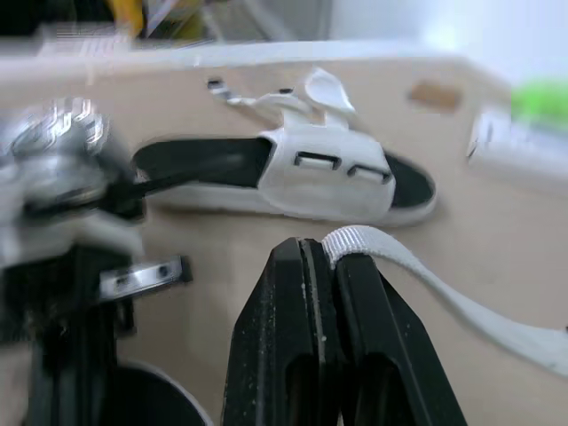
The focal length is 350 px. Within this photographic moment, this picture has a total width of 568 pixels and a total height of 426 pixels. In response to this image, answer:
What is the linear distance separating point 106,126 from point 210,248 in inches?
4.13

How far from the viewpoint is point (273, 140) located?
0.235 meters

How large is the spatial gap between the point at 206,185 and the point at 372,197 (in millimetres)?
122

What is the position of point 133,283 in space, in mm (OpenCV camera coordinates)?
(-61, 29, 142)

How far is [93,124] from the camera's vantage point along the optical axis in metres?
0.175

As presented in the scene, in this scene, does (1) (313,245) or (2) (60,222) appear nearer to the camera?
(1) (313,245)

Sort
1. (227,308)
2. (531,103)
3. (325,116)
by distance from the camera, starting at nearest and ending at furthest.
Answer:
1. (227,308)
2. (325,116)
3. (531,103)

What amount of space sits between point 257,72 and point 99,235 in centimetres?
42.5

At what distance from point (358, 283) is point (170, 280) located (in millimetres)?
97

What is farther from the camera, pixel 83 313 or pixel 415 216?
pixel 415 216

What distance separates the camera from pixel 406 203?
0.265 m

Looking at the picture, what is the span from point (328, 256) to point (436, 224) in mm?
235

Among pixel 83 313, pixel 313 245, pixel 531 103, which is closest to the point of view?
pixel 313 245

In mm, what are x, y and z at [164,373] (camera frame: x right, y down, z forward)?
(-61, 82, 177)

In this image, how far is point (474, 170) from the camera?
1.159ft

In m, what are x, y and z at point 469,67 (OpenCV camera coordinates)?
(0.325, -0.253, 0.588)

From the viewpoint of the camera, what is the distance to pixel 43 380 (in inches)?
5.40

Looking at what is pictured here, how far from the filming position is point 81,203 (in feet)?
0.507

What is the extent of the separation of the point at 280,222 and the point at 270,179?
4.5 cm

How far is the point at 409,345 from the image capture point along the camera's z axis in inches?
2.37

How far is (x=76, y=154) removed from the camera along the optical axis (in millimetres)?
162

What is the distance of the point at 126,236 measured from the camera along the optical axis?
6.39 inches
